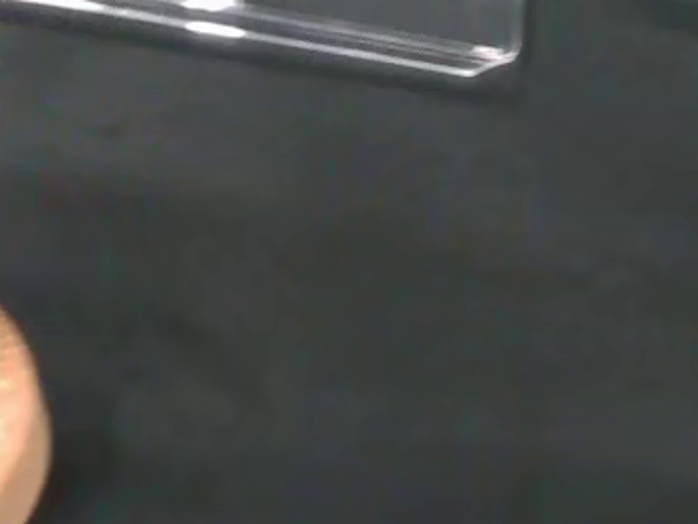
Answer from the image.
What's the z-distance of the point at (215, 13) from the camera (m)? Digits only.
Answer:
0.390
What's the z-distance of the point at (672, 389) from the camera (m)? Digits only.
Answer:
0.338
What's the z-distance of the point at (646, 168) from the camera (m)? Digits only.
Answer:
0.376
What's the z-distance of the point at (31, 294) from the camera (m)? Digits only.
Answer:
0.336
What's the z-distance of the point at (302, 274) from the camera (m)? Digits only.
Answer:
0.347
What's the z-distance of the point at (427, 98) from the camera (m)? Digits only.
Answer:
0.382
